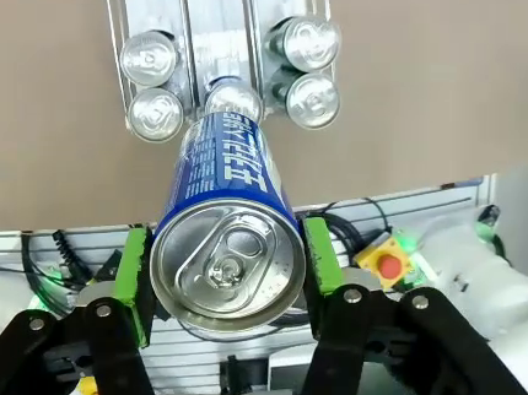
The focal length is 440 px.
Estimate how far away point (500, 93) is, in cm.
53.0
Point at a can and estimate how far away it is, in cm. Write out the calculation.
Location: (307, 42)
Edges: (304, 16), (304, 71)
Apparent span = 71 - 16 = 55 px
Physical span ≈ 5.0 cm
Distance from the camera = focal length × physical span / apparent span = 440 × 5.0 / 55 = 40.0 cm
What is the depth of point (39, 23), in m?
0.516
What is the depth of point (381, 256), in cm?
66.7
